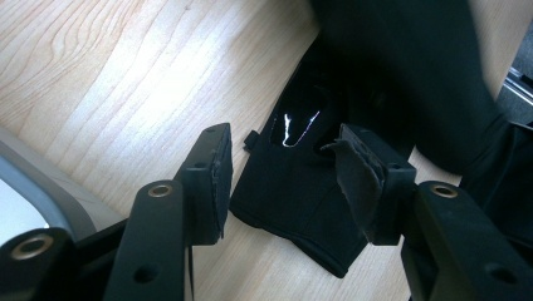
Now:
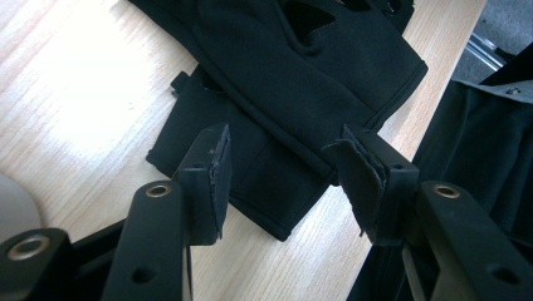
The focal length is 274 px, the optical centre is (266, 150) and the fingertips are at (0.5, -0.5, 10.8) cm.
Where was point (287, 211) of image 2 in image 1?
[344, 249]
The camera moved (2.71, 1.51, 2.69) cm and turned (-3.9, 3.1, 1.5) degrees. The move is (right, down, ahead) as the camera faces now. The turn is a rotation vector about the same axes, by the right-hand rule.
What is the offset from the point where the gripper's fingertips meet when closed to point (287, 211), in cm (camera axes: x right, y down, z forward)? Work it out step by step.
Same point in image 1: (344, 249)
Lens distortion: small
Corrected for the turn = (344, 249) rotated by (3.9, -3.1, -1.5) degrees = (329, 225)
Parallax in x = 329 − 287 = 42 px
Pixels from centre = 329 − 266 = 63 px
Depth = (focal length × move right − pixels from centre × move ahead) / parallax = (274 × 2.71 − 63 × 2.69) / 42 = (742.54 − 169.47) / 42 = 573.07 / 42 = 13.6 cm
Right of the camera = (x − centre x) × depth / focal length = (287 − 266) × 13.6 / 274 = 1.0 cm
Down from the camera = (y − centre y) × depth / focal length = (211 − 150) × 13.6 / 274 = 3.0 cm
Offset = (right, down, depth) − fingertips = (1.0, 3.0, 13.6) − (0.5, -0.5, 10.8) = (0.5, 3.5, 2.8) cm
Is that point where the fingertips would close? no
